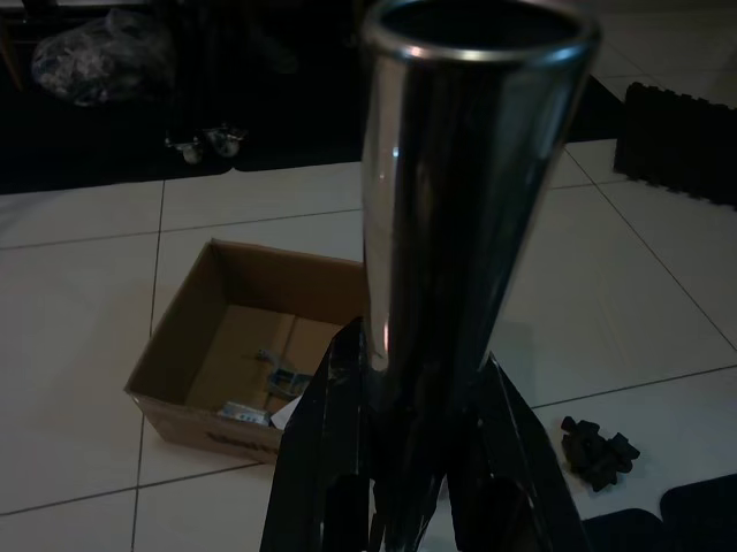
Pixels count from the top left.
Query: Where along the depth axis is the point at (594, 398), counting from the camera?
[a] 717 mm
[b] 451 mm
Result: a
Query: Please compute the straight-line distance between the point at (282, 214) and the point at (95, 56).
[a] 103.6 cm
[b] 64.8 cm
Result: b
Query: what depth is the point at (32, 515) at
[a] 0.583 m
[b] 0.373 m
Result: a
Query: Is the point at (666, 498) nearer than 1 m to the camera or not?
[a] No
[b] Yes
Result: b
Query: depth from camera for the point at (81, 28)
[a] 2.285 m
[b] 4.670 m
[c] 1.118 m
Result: c
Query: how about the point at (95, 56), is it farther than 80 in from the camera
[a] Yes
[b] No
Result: b
